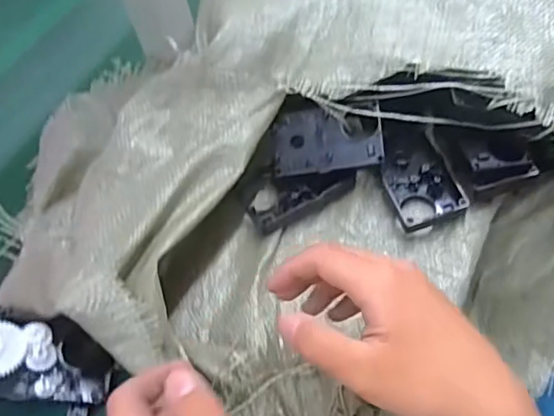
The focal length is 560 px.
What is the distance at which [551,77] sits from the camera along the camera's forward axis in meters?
0.473

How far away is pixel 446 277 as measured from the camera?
0.455 metres

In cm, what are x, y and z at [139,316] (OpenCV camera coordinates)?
(-9.4, 7.6, 39.9)

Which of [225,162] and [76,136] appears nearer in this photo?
[225,162]

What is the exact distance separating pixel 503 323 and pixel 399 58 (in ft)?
0.930

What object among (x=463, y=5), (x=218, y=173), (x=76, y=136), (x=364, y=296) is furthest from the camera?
(x=76, y=136)

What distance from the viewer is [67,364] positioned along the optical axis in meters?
0.440

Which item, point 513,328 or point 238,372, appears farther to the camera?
point 513,328

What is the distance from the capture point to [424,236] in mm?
486

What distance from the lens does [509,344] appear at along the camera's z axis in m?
0.544

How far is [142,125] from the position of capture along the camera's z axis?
0.493 m

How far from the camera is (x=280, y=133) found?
511 mm

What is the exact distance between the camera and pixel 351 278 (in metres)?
0.313

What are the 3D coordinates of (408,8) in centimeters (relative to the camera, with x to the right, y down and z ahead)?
(12.4, -18.6, 51.9)

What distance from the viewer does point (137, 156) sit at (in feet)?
1.557

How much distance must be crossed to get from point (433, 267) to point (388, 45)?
20.1 cm

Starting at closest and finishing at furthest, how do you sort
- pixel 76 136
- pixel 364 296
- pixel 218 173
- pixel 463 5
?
pixel 364 296 < pixel 218 173 < pixel 463 5 < pixel 76 136

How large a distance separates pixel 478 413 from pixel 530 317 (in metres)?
0.282

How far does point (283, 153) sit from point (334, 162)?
4.6 centimetres

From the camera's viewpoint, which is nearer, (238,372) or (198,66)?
(238,372)

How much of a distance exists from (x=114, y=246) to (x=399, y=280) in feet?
0.727

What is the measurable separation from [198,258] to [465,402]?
0.280m

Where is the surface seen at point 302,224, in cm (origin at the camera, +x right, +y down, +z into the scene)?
(2.4, 1.5, 51.2)
